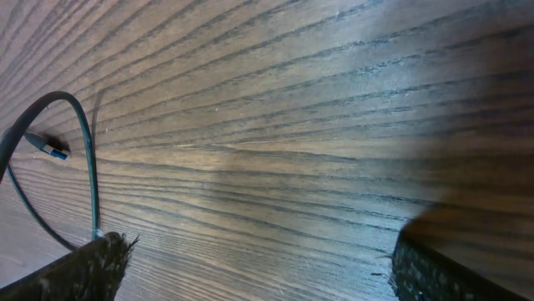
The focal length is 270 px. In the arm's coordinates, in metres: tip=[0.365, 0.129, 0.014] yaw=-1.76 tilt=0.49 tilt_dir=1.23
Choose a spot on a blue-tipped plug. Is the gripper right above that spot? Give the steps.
Blue-tipped plug: at (37, 141)
Spot straight below the gripper: (292, 212)
Offset right in the image ≈ -0.215 m
Offset up in the image ≈ -0.004 m
Image right, in the arm's axes = (cos(yaw), sin(yaw)) = (cos(-1.76), sin(-1.76)) = (-0.188, -0.982)
Image up, in the arm's axes = (-sin(yaw), cos(yaw)) = (0.982, -0.188)
Move = offset right × image right + offset up × image up = -0.215 × (-0.188, -0.982) + (-0.004) × (0.982, -0.188) = (0.036, 0.212) m
Target = tip + move = (0.365, 0.129) + (0.036, 0.212) = (0.401, 0.341) m
Length of the move = √(0.036² + 0.212²) = 0.215 m
Lined up (within 0.02 m)? 0.215 ≥ 0.02, so no
